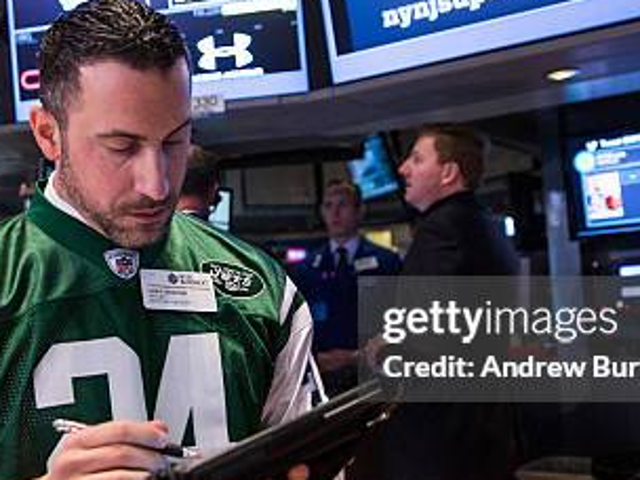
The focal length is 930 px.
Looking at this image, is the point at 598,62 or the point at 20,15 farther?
the point at 20,15

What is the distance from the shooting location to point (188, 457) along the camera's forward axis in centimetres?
86

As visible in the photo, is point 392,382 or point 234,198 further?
point 234,198

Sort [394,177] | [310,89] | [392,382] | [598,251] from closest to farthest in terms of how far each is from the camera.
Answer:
[392,382] < [310,89] < [598,251] < [394,177]

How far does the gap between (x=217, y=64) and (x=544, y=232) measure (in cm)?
211

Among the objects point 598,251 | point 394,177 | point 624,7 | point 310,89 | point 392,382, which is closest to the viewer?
point 392,382

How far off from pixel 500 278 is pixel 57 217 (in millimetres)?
2290

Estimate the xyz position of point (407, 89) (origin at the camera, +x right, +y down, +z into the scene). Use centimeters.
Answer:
(33, -58, 355)

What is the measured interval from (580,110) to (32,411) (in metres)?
3.76

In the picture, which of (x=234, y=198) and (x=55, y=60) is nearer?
(x=55, y=60)

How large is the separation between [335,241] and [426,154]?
4.97 feet

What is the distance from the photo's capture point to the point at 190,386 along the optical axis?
1.14 m

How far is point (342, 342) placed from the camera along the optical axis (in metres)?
4.43

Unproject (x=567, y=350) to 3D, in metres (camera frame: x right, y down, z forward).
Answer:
(1.06, 0.47, 4.13)

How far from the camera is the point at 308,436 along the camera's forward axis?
86 centimetres

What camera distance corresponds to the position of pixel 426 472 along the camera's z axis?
292 centimetres

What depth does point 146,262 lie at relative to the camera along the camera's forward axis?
45.9 inches

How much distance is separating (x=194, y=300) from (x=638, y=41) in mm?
2404

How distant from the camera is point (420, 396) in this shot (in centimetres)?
302

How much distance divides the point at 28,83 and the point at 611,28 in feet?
8.14

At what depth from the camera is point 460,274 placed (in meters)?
3.09

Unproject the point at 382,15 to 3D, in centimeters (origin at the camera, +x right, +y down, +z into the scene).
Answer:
(23, -82, 339)

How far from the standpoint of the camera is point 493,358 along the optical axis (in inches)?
137
